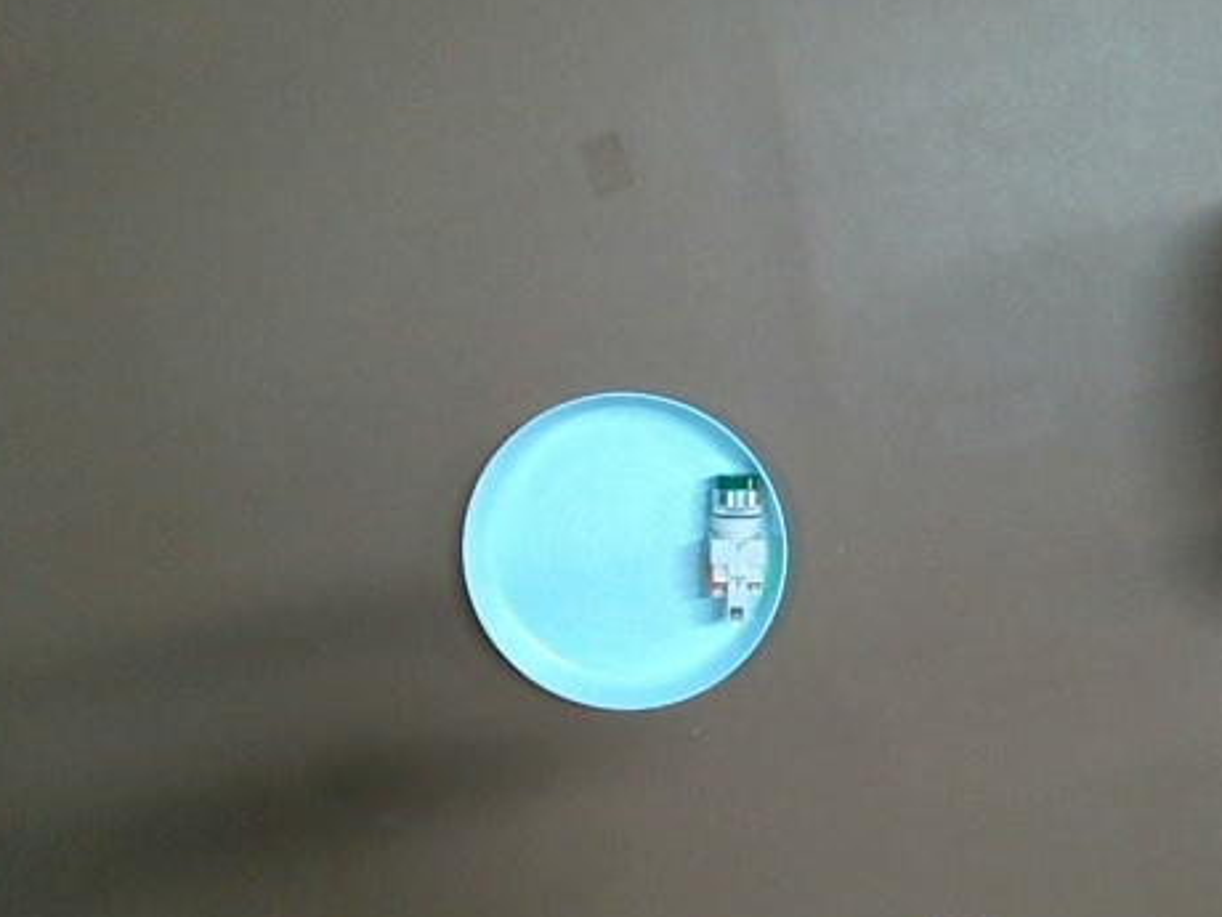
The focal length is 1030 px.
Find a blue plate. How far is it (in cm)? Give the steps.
Pixel: (583, 583)
Opposite edges: (460, 552), (787, 552)
Apparent size = 787 - 460 = 327 px
Physical size ≈ 18.8 cm
Distance = focal length · physical size / apparent size = 1030 · 18.8 / 327 = 59.2 cm
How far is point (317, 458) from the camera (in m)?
0.589
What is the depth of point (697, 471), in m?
0.593
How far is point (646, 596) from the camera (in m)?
0.609
